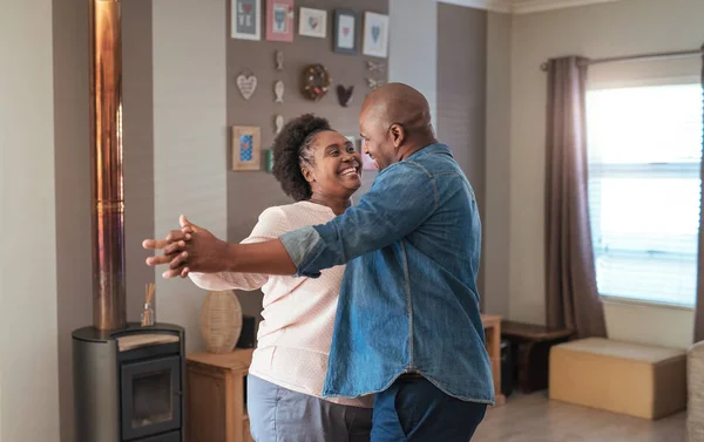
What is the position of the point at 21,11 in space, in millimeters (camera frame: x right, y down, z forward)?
(-1457, -927, 3941)

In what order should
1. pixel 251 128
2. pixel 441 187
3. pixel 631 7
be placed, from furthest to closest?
pixel 631 7 → pixel 251 128 → pixel 441 187

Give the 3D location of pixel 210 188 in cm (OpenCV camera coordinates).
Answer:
(-75, -17, 472)

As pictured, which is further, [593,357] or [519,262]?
[519,262]

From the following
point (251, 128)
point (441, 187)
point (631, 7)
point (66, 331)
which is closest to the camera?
point (441, 187)

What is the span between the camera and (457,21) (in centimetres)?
621

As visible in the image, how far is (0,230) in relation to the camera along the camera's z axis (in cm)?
391

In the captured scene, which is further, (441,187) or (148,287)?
(148,287)

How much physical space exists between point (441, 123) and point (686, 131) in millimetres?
1581

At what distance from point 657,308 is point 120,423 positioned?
3708 millimetres

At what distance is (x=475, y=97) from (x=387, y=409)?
4839 mm

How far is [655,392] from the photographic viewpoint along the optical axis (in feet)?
17.8

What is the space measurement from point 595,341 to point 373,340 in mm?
4512

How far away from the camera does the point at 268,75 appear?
4.99 meters

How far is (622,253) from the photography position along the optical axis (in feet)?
19.8

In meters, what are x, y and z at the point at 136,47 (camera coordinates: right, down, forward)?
(-1.05, -0.85, 4.35)

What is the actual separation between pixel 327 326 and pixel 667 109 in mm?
4322

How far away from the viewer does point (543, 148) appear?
648 centimetres

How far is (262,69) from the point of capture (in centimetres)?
496

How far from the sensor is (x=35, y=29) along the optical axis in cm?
399

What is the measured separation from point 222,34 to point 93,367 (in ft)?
6.38

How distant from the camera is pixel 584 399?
572cm

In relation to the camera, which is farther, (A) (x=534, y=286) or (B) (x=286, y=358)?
(A) (x=534, y=286)
